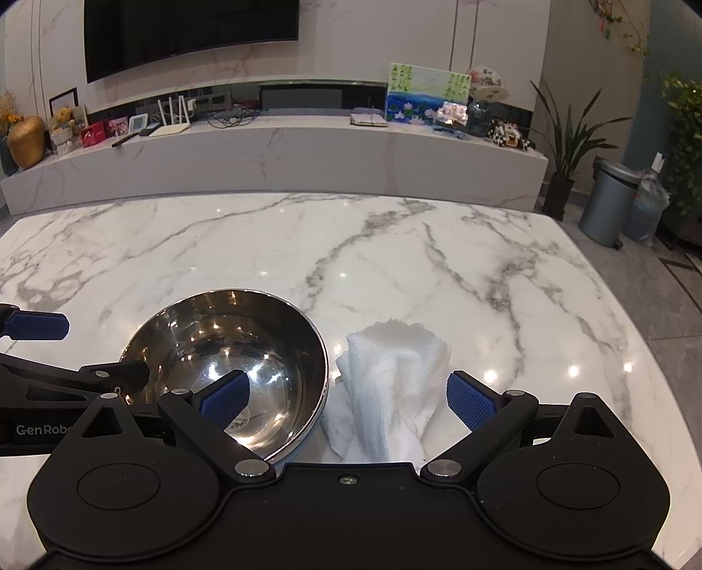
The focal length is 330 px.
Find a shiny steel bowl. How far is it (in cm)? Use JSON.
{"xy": [215, 333], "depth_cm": 19.7}
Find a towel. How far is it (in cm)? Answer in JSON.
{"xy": [393, 367], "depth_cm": 22.1}
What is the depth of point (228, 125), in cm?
124.4
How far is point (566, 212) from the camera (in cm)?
149.4
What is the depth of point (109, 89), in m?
1.165
